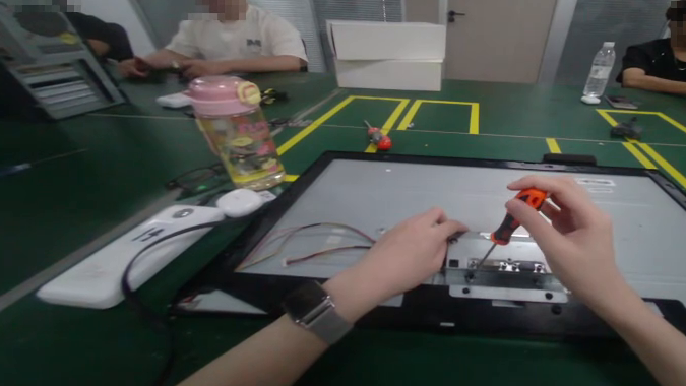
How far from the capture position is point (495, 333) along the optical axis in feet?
0.926

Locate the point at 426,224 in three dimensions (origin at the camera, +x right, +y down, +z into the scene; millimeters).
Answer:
(89, 47, 341)

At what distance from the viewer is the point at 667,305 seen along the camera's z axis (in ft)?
0.833

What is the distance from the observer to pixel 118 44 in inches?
78.36

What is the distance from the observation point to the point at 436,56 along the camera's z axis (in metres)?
0.882

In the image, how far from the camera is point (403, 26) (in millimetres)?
846

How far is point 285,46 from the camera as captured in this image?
4.655 ft

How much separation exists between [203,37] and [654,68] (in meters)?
2.112

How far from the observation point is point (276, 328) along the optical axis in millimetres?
293

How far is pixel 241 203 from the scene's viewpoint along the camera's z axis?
1.682 ft

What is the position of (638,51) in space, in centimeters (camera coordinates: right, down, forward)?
(127.4, -81.9, 94.5)

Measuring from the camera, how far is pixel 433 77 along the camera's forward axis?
918mm

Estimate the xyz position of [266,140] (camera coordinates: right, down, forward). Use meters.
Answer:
(-0.104, -0.104, 0.505)
